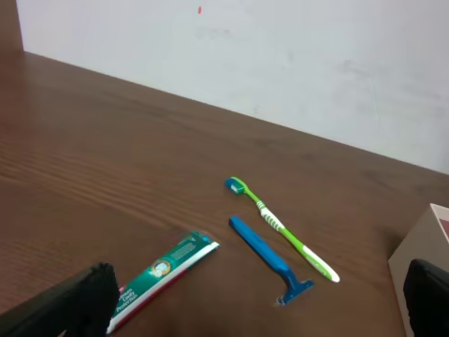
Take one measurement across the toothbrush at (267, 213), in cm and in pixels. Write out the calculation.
Real size ≈ 18.2 cm
Edges: (229, 178), (339, 280)
Size in the image = √((339 - 229)² + (280 - 178)²) = 150 px
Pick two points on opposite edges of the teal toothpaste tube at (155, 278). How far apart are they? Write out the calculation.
Real size ≈ 2.0 cm
Edges: (147, 268), (162, 287)
Size in the image = √((162 - 147)² + (287 - 268)²) = 24 px
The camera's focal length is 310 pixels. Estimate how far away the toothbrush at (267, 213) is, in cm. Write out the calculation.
Distance = focal length · real size / size in the image = 310 · 18.2 / 150 = 37.6 cm
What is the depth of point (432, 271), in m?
0.083
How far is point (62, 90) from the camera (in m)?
0.522
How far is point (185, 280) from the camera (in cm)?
27.6
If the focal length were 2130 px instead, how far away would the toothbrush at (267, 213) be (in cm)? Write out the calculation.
Distance = focal length · real size / size in the image = 2130 · 18.2 / 150 = 258.4 cm
